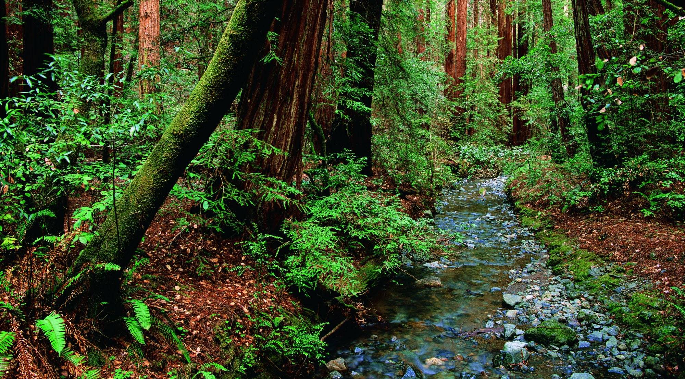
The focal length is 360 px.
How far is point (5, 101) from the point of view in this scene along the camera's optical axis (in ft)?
14.6

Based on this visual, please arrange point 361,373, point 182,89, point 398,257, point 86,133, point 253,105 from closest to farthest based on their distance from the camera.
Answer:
point 86,133
point 361,373
point 253,105
point 398,257
point 182,89

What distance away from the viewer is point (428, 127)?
1602cm

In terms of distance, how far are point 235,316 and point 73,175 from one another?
79.5 inches

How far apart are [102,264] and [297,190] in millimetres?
2760

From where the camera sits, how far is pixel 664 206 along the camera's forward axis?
6805mm

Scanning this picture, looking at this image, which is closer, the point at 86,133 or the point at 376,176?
the point at 86,133

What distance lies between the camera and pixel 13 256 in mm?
3115

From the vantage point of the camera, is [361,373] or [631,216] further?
[631,216]

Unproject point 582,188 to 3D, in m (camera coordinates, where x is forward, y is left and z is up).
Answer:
(8.50, -5.61, 0.02)

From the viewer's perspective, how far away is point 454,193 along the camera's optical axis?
14.7 meters

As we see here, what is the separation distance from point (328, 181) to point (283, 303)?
2611 mm

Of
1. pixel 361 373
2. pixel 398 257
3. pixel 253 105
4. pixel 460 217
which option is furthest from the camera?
pixel 460 217

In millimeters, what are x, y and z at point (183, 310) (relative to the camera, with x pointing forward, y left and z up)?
(3598, 1579, -1199)

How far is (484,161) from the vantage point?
18734 millimetres

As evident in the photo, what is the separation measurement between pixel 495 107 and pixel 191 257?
2182 cm

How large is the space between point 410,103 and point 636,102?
496 cm

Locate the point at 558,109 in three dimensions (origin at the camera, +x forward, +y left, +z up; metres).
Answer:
(9.94, -5.90, 2.20)

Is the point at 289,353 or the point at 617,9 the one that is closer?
the point at 289,353

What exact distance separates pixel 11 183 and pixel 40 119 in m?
0.78

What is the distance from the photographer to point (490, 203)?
42.1 feet

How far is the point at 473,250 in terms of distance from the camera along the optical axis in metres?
8.43

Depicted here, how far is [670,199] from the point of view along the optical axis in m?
6.45
